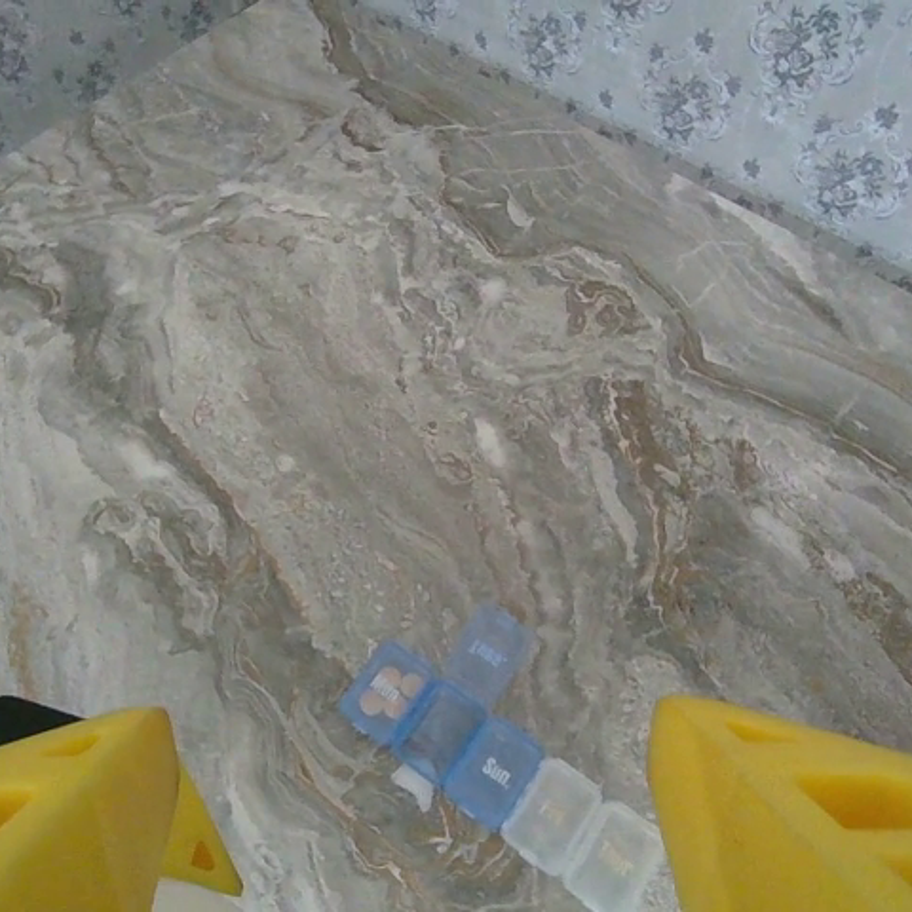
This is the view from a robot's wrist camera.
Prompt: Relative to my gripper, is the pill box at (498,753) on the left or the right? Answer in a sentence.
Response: Measured against the claw, the pill box at (498,753) lies right.

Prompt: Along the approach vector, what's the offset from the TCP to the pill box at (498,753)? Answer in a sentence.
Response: The axial distance from the jaws to the pill box at (498,753) is 6.3 inches.

